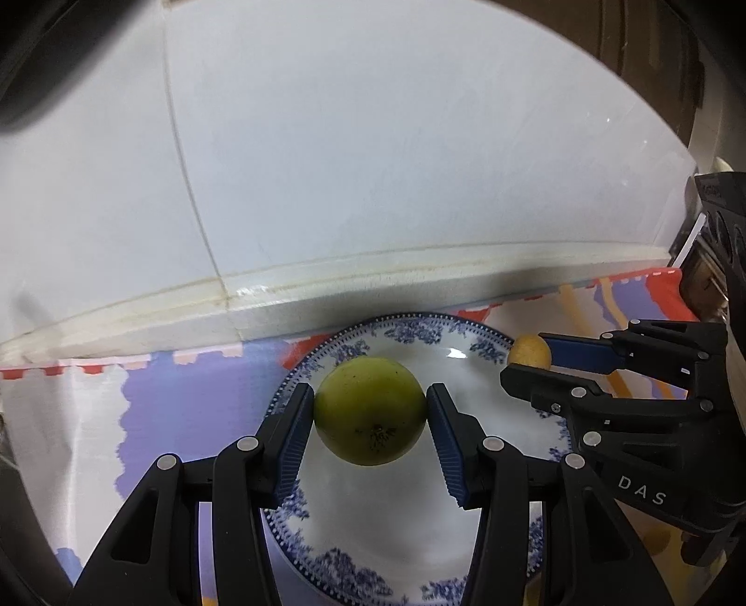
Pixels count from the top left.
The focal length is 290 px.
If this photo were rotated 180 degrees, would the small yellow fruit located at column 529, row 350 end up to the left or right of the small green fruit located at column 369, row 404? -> left
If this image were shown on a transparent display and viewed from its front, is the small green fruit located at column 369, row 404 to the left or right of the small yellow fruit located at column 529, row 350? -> left
